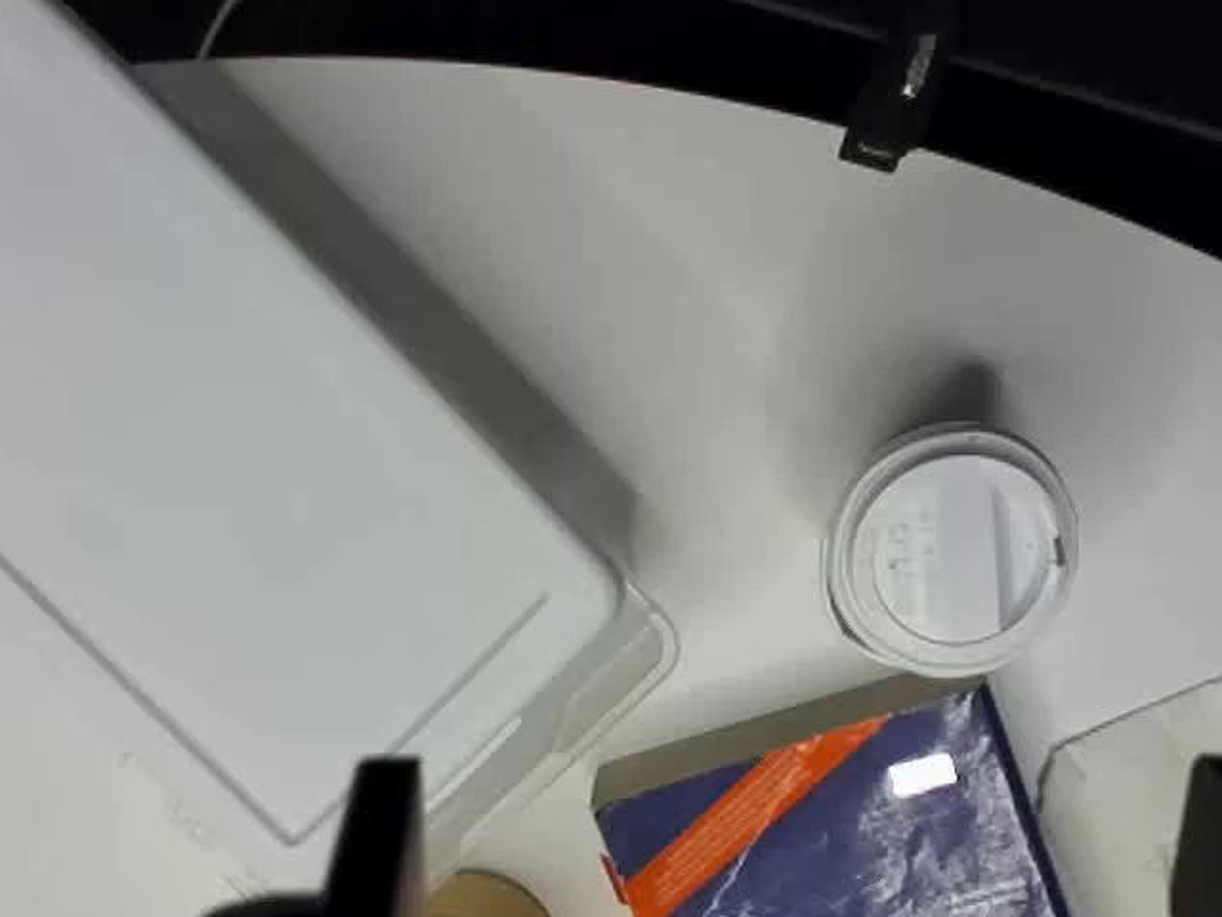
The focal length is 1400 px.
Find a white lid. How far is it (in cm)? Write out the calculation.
Location: (949, 543)
Edge pixels: (896, 664), (1010, 435)
Size in pixels = sqrt((1010 - 896)^2 + (664 - 435)^2) = 256 px
Real size: about 9.3 cm
Depth = focal length * real size / size in pixels = 1400 * 9.3 / 256 = 50.9 cm
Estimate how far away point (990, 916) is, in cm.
64.4
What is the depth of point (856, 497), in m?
0.524
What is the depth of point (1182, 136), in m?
0.597
